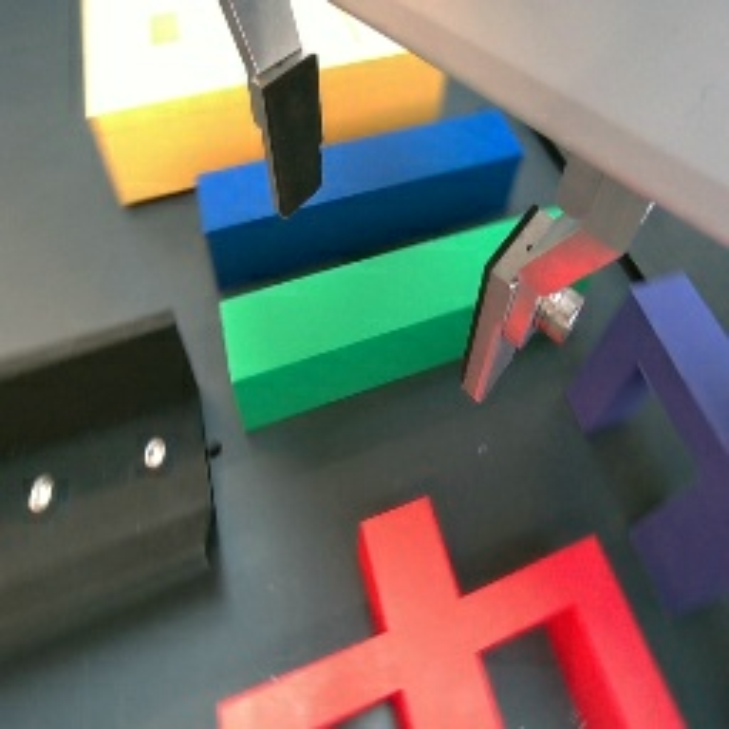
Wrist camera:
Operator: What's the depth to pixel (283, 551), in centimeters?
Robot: 20.4 cm
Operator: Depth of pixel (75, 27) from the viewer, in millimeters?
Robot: 384 mm
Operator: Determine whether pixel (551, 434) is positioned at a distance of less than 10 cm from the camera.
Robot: no
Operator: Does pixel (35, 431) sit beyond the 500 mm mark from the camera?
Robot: no
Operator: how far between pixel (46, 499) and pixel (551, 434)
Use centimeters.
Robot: 24.6 cm
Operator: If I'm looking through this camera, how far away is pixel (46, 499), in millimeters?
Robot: 197 mm
